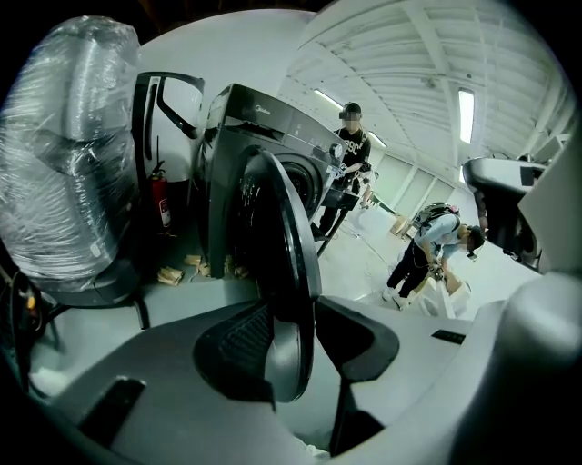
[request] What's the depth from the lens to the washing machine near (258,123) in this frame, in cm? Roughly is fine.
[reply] Roughly 33 cm.
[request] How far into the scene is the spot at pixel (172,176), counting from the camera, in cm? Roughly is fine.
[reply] I'd estimate 80 cm.
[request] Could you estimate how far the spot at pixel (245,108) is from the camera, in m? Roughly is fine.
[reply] Close to 0.29 m.
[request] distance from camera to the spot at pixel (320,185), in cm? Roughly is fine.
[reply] It's about 66 cm away.
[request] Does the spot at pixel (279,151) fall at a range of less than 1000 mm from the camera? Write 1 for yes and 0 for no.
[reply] 1
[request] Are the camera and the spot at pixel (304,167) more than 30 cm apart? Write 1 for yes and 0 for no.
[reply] 1
